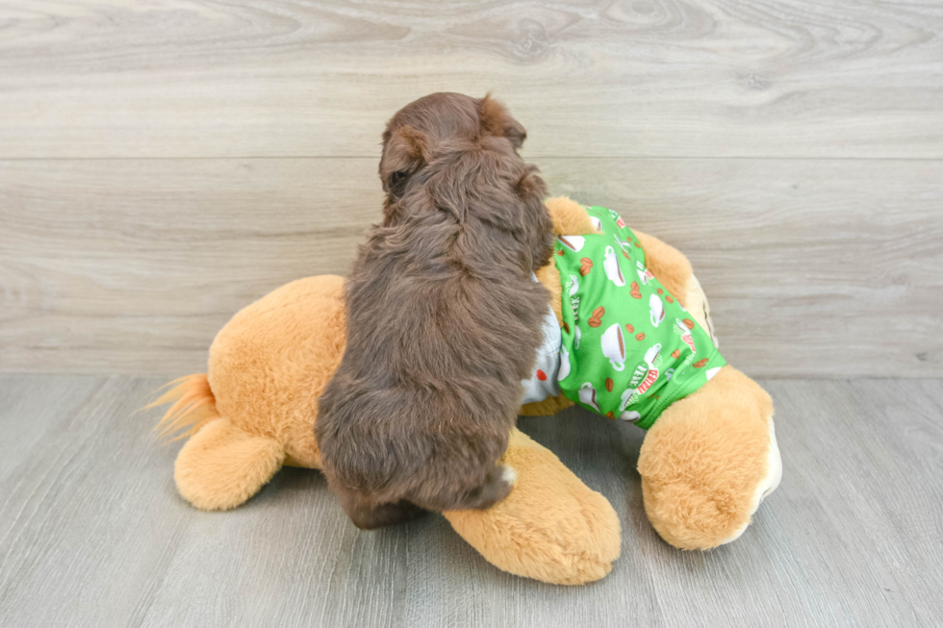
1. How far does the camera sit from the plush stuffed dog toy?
Around 52.0 cm.
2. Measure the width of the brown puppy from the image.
Probably around 11.1 cm.
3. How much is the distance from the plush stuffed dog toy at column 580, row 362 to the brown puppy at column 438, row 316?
Roughly 12.1 cm.
